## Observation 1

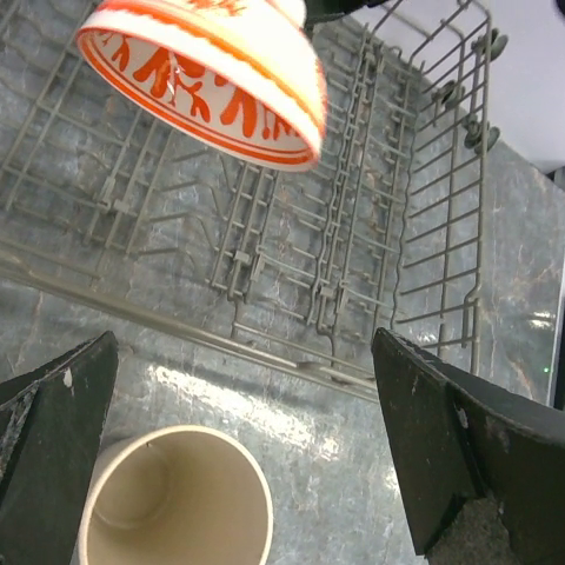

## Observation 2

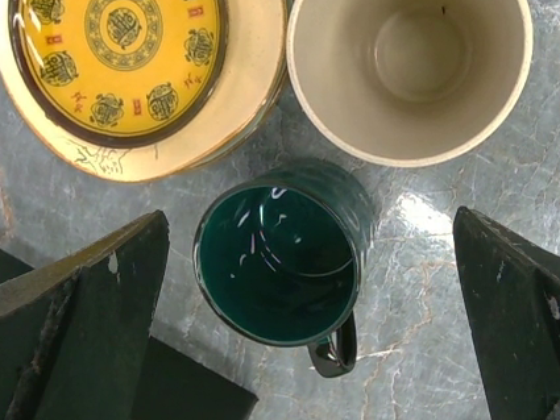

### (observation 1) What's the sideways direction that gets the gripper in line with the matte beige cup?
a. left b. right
a

